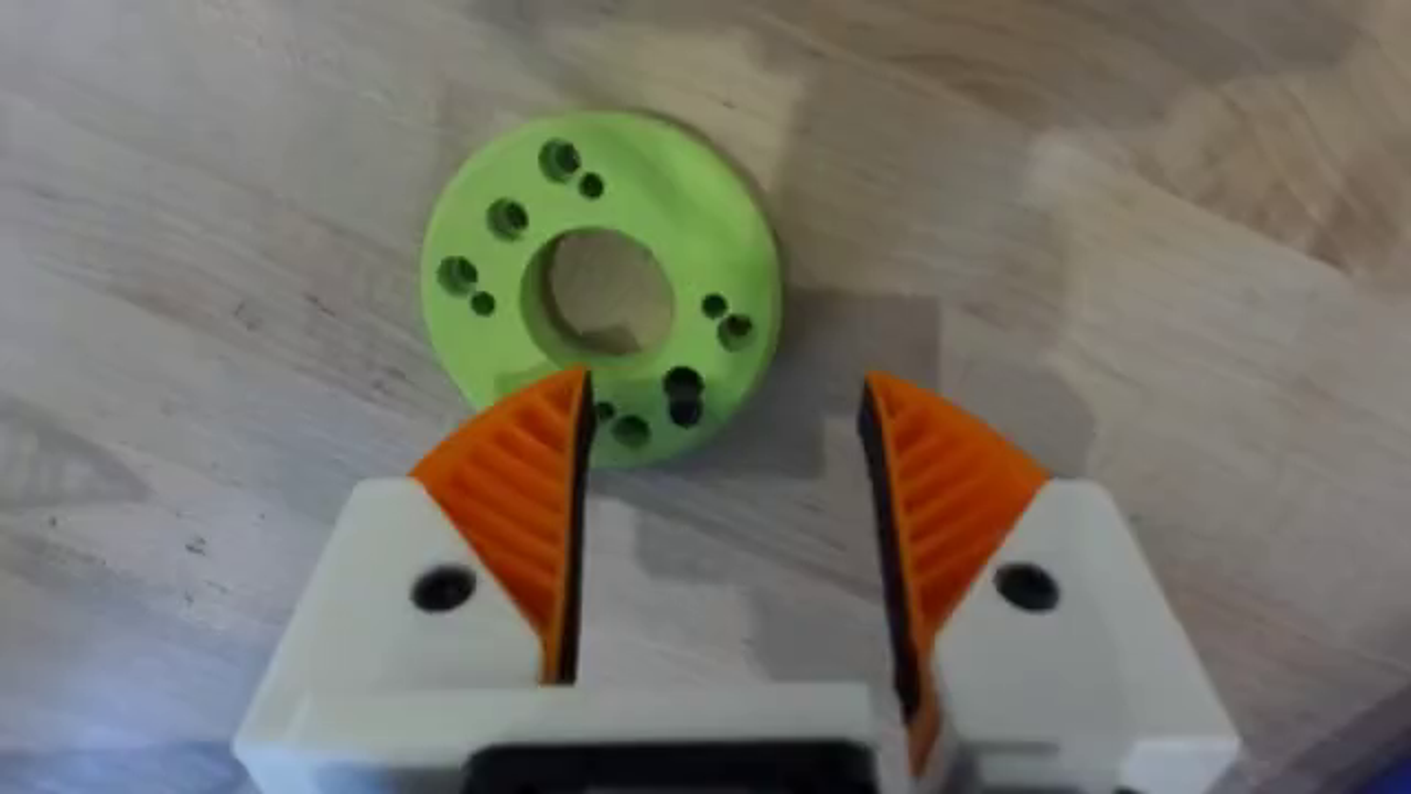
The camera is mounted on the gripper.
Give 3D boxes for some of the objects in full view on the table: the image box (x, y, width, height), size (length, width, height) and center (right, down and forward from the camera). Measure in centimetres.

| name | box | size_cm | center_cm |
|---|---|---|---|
| green ring | [421, 112, 362, 356] | [8.8, 8.4, 2.2] | [-2.4, -3.0, 21.0] |

